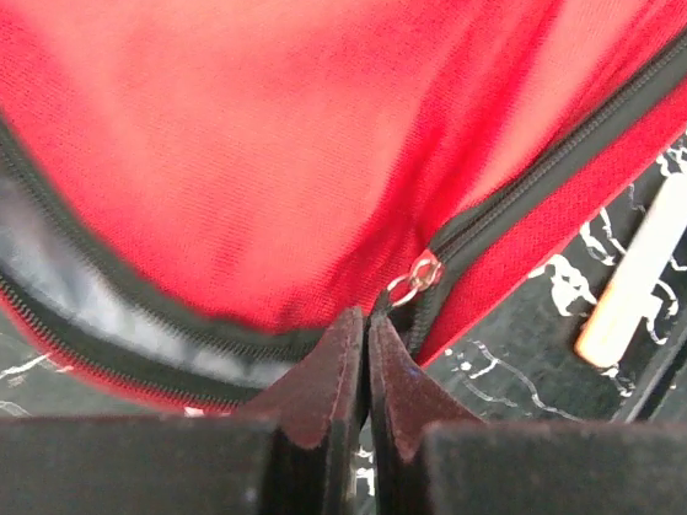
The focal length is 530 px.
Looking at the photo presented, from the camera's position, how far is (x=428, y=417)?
0.077m

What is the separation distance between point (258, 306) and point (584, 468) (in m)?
0.200

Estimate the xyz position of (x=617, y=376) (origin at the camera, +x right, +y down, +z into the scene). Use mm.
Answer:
(162, 70, 303)

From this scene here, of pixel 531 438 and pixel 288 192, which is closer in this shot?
pixel 531 438

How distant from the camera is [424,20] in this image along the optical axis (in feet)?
0.680

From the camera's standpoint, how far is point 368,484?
0.265 meters

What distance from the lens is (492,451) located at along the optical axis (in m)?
0.032

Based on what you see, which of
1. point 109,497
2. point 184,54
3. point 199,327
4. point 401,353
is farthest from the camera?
point 199,327

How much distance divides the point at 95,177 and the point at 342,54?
0.346 feet

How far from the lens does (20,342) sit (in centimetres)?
22.0

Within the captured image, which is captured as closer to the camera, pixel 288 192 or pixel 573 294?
pixel 288 192

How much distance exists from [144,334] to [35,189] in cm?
6.9

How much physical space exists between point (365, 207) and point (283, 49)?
2.71 inches

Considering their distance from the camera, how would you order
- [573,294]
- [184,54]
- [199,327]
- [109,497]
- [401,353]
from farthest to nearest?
[573,294] > [199,327] > [184,54] > [401,353] > [109,497]

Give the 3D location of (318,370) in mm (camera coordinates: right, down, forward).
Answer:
(-4, 21, 99)

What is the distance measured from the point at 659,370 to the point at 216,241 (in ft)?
0.894

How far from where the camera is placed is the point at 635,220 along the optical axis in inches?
11.66

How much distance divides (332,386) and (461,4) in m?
0.174

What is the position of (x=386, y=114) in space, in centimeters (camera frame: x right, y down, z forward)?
(1.8, -5.7, 21.4)

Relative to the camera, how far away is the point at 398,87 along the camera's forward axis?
212mm

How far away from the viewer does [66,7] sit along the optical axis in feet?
0.625

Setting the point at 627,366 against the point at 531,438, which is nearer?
the point at 531,438

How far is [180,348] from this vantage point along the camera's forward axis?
0.224 meters
